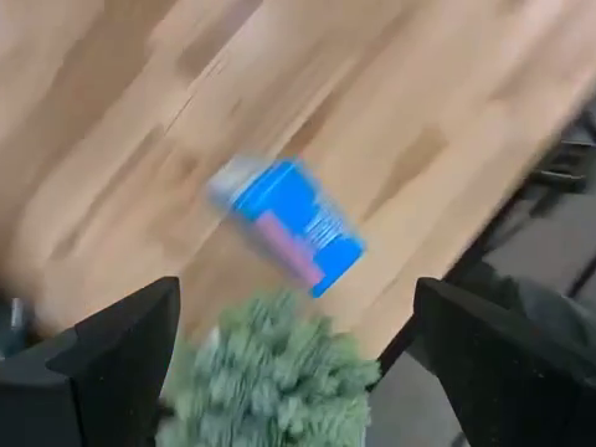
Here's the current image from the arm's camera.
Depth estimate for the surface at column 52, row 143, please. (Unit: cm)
27.1 centimeters

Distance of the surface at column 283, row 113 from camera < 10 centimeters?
no

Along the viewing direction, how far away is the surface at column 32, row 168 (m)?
0.268 meters

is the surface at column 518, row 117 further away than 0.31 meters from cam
yes

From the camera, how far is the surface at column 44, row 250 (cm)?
28.2 centimeters

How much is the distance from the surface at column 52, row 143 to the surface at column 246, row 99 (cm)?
14.8 centimeters

